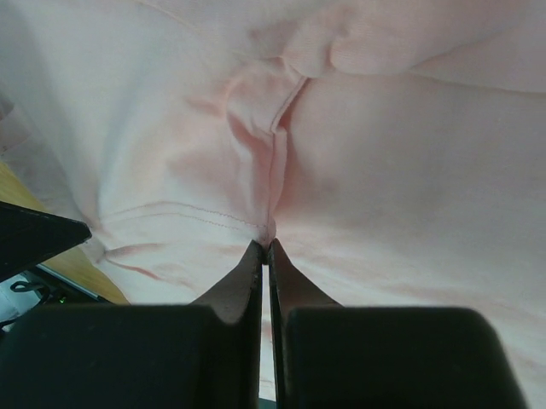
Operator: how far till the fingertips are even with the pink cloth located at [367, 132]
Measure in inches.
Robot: About 1.0 inches.
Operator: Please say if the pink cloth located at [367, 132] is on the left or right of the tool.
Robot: Right.
